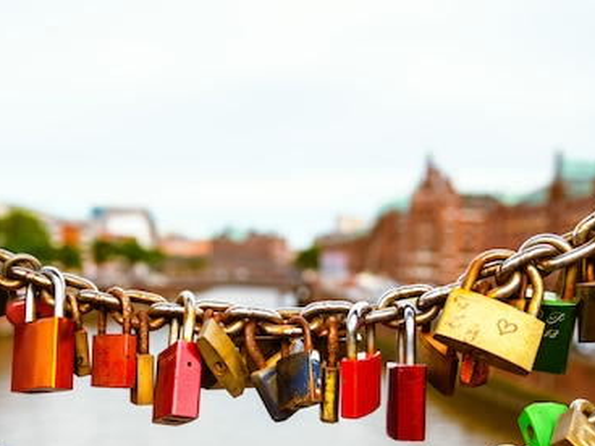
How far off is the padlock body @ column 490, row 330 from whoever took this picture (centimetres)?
Roughly 50.3 cm.
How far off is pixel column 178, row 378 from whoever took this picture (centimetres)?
Roughly 53.3 cm.
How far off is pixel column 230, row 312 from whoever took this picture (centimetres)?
Roughly 54.2 cm.
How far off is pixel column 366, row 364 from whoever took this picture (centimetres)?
Roughly 53.3 cm.
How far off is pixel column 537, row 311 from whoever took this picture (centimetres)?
Roughly 51.0 cm.
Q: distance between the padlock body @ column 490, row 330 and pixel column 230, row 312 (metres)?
Roughly 0.132 m.
